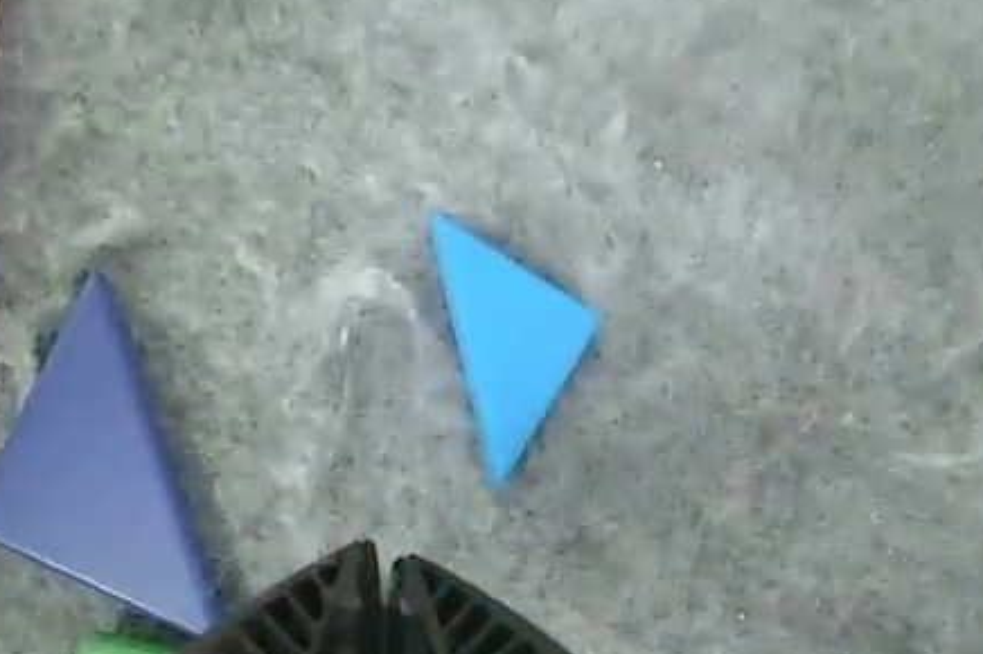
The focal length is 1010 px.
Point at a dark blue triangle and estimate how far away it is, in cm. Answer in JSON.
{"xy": [84, 495], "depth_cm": 16.9}
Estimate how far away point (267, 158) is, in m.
0.183
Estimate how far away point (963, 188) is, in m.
0.188
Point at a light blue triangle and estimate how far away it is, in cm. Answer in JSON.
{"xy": [524, 332], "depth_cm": 17.5}
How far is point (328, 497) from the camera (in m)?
0.179
